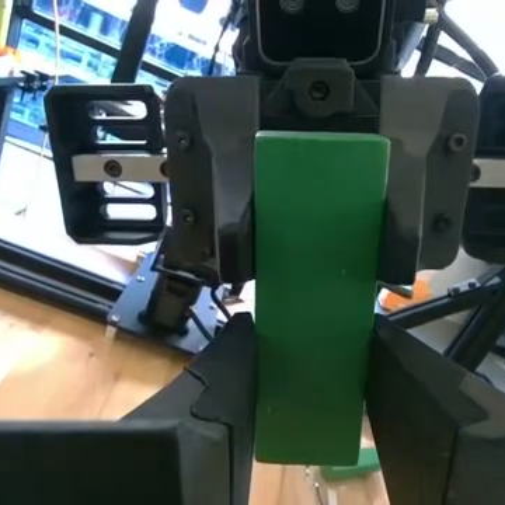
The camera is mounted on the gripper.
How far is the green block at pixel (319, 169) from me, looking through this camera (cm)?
9.0 centimeters
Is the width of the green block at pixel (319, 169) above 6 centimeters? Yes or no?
No
